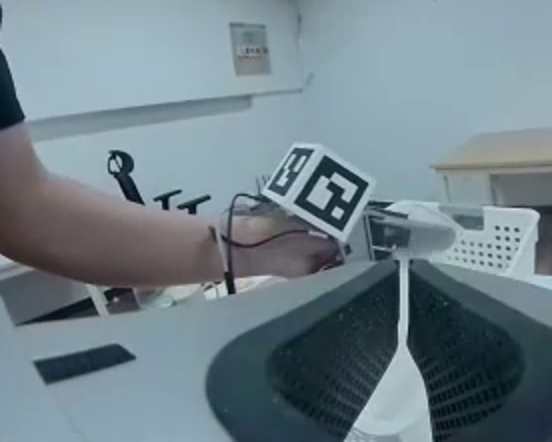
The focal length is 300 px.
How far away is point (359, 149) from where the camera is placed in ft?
10.360

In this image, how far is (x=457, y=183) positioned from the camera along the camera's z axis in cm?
238.8

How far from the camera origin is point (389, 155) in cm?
288.6

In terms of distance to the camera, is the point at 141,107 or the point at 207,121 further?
the point at 207,121

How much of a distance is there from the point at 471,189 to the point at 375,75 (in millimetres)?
1472

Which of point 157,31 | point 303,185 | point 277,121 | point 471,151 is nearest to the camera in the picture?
point 303,185

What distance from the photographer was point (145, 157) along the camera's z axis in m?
2.776

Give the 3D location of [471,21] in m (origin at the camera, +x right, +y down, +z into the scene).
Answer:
(1.465, -1.548, 1.676)

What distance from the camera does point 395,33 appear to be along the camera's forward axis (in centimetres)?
226.7

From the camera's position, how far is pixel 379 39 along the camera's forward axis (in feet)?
7.966

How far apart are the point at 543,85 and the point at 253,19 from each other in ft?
9.790

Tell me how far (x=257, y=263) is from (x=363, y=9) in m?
3.075

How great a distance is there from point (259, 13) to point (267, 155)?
1.586 m

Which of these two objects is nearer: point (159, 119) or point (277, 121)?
point (159, 119)

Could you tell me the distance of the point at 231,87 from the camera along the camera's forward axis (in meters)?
2.995

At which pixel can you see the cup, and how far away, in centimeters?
(411, 229), 29.0 centimeters

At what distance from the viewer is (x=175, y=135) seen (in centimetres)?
287.9

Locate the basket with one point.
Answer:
(505,241)

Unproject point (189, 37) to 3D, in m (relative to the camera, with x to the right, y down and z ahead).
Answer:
(-0.941, -1.629, 2.661)
